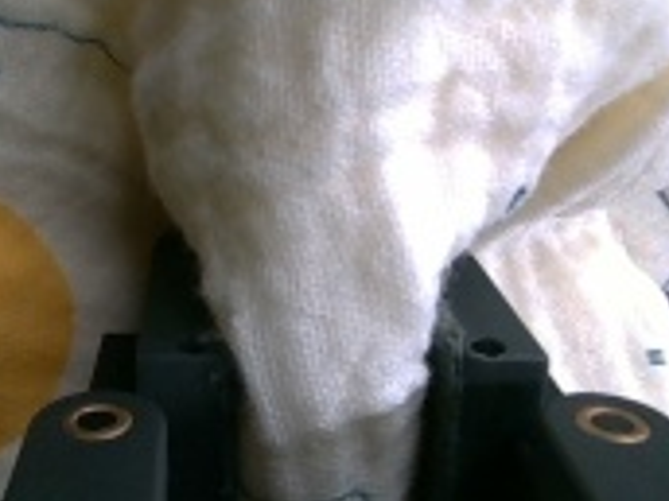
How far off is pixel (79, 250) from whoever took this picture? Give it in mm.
104 millimeters.

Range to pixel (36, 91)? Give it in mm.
91 millimeters.

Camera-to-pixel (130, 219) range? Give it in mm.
105 millimeters.

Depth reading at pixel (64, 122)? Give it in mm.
93 millimeters.

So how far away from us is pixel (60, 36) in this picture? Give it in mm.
88 millimeters.

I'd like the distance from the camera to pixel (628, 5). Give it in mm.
91 millimeters.

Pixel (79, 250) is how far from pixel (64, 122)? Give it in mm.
18 millimeters.

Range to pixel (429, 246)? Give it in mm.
82 millimeters.

